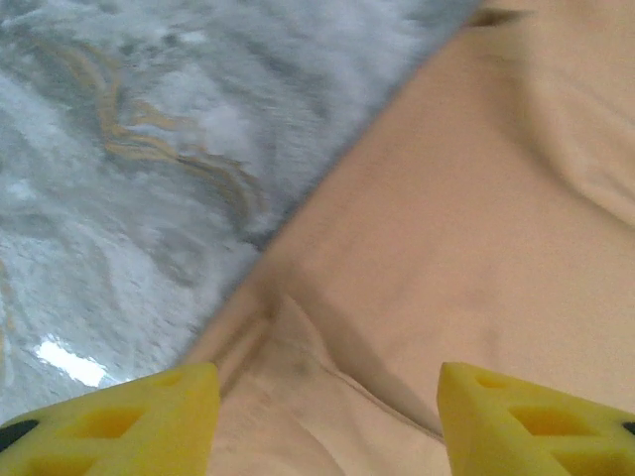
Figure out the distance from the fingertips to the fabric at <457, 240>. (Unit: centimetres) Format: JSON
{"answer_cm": 8.5}
